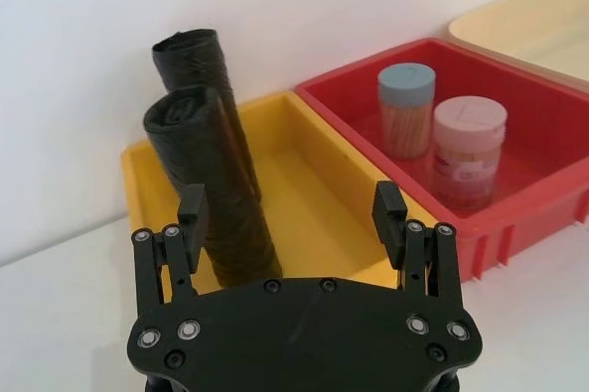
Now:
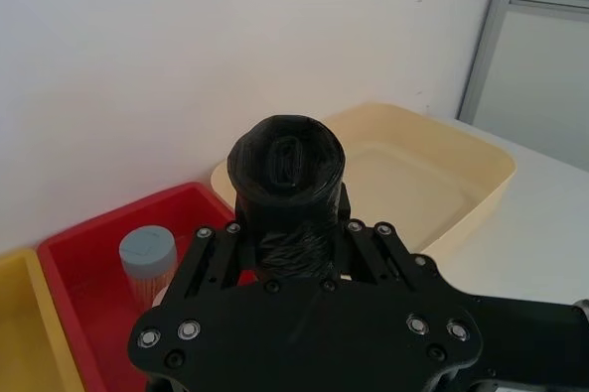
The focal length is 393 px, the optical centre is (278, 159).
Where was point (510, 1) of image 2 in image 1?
out of view
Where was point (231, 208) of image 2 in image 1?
[483, 52]
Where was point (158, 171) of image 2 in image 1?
[397, 21]
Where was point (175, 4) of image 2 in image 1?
out of view
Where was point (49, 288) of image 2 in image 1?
[318, 114]
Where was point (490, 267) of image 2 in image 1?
out of view
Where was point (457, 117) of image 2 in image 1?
out of view
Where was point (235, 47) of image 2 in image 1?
out of view
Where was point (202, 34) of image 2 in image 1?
out of view
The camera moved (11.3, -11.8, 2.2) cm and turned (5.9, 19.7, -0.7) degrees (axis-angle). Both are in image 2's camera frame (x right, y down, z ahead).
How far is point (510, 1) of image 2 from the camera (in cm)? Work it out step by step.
In image 1: out of view, so can't triangulate
Depth by eye: about 70.3 cm
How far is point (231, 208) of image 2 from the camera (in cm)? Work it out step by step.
In image 1: (483, 52)
Lens distortion: small
With the camera's turn undone = (483, 52) rotated by (-5.9, -19.7, 0.7) degrees = (331, 105)
Shift in y = 105 - 208 = -103 px
Pixels from centre = 105 - 159 = -54 px
Depth = (focal length * move down - pixels from centre * move ahead) / shift = (393 * (-11.8) - (-54) * 2.2) / (-103) = (-4637.4 - (-118.8)) / (-103) = -4518.6 / (-103) = 43.9 cm
